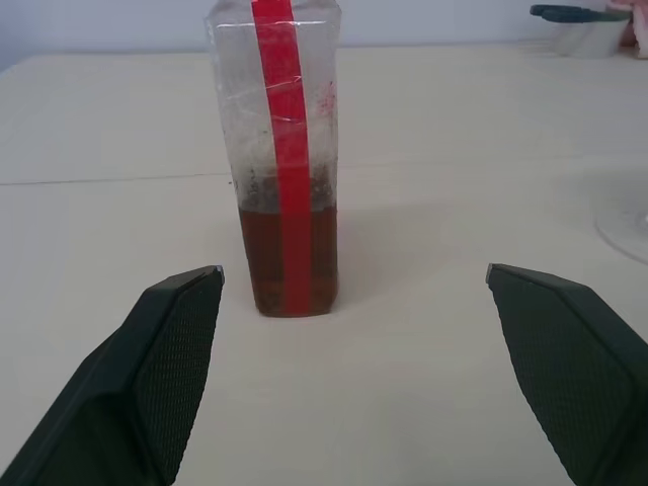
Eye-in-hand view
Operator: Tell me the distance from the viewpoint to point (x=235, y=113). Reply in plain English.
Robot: Estimated at 14.4cm.
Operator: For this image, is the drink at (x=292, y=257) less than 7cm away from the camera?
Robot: no
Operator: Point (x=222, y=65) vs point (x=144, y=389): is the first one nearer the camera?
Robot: no
